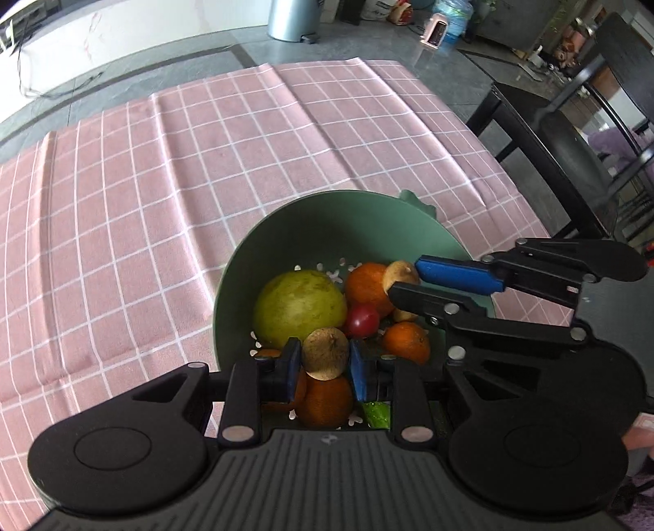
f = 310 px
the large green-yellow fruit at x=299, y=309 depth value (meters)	0.195
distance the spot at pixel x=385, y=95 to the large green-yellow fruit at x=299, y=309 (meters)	0.386
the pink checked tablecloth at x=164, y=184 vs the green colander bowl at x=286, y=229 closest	green colander bowl
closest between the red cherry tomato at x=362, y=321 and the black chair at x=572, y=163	red cherry tomato
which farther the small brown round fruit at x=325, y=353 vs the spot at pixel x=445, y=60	spot at pixel x=445, y=60
